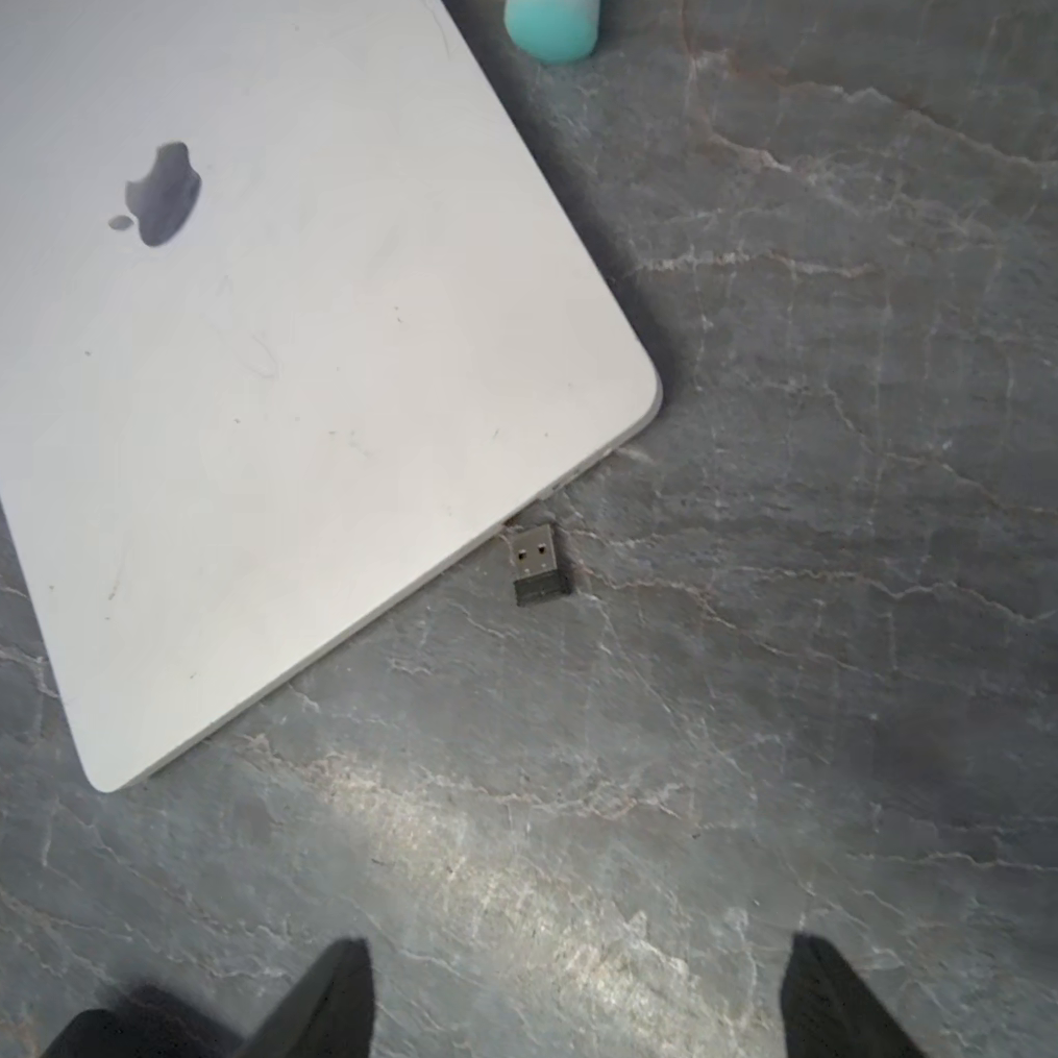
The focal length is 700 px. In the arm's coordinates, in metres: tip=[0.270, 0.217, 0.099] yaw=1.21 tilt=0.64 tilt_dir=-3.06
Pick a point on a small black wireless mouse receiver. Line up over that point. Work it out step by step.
Small black wireless mouse receiver: at (538, 563)
Where the gripper would land: (678, 842)
Offset right in the picture ≈ -0.035 m
Offset up in the picture ≈ 0.066 m
Picture right, in the arm's axes = (cos(yaw), sin(yaw)) = (cos(1.21), sin(1.21)) = (0.353, 0.936)
Picture up, in the arm's axes = (-sin(yaw), cos(yaw)) = (-0.936, 0.353)
Move = offset right × picture right + offset up × picture up = -0.035 × (0.353, 0.936) + 0.066 × (-0.936, 0.353) = (-0.074, -0.009) m
Goal = tip + move = (0.270, 0.217) + (-0.074, -0.009) = (0.196, 0.208) m
Length of the move = √((-0.074)² + (-0.009)²) = 0.075 m
Lined up to begin with (within 0.02 m)? 0.075 ≥ 0.02, so no
